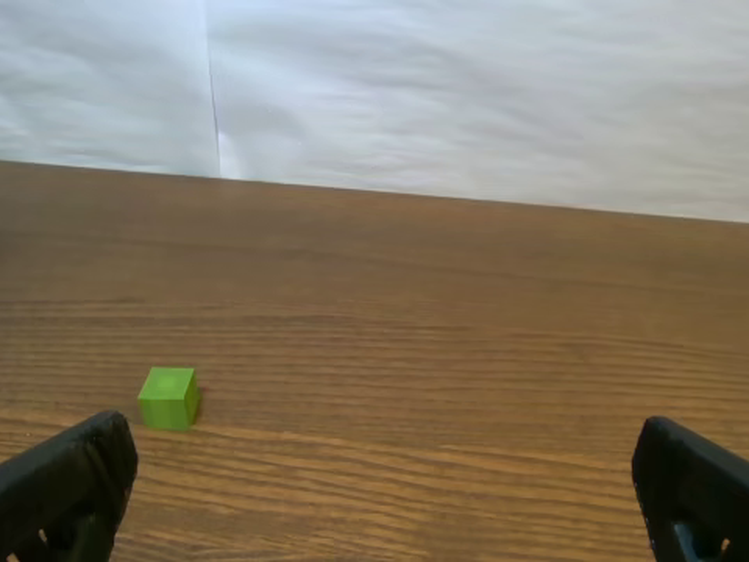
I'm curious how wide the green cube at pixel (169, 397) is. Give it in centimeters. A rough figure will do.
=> roughly 3 centimeters
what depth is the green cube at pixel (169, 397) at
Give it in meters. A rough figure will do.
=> Its depth is about 0.30 meters.
